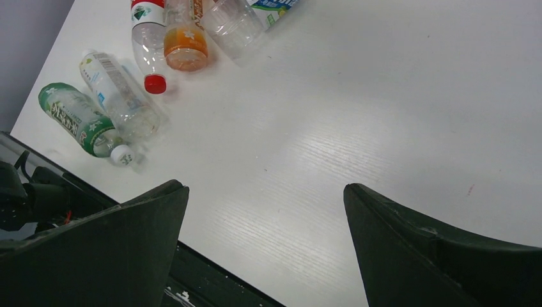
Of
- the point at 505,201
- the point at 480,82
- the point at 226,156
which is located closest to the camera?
the point at 505,201

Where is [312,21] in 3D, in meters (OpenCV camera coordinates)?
(0.064, -0.190, 0.400)

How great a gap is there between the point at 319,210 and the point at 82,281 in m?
0.30

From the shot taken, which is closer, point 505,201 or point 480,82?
point 505,201

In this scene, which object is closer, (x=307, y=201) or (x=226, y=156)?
(x=307, y=201)

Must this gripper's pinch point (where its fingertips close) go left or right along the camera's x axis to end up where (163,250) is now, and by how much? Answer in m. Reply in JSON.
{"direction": "left", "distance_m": 0.043}

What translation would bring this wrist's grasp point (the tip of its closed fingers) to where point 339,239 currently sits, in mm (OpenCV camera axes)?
(87, 87, 182)

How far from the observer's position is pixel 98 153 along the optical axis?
0.43 meters

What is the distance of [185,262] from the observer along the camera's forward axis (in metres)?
0.39

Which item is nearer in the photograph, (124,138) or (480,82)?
(480,82)

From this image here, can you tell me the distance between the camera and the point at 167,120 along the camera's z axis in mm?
452

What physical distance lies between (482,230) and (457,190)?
0.05 m

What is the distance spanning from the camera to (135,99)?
0.42 metres

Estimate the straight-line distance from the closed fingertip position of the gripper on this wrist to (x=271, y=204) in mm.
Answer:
224

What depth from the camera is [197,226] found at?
0.40m

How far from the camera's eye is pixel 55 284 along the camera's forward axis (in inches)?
2.34

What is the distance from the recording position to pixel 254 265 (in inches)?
14.14

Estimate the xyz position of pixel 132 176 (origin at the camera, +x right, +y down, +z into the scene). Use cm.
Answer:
(-22.6, 4.1, 45.4)

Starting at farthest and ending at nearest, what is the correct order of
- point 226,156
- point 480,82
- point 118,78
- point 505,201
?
point 118,78, point 226,156, point 480,82, point 505,201

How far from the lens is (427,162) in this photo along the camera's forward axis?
316 millimetres

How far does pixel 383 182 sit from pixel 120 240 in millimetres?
304

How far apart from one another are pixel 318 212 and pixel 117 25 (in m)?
0.52

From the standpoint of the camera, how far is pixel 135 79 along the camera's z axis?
49.4cm

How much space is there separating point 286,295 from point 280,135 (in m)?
0.20

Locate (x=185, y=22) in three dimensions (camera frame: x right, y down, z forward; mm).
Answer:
(-123, -191, 405)

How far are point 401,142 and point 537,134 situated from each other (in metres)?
0.13

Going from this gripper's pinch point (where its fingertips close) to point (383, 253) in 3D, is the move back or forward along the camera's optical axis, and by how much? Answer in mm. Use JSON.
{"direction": "back", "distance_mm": 50}
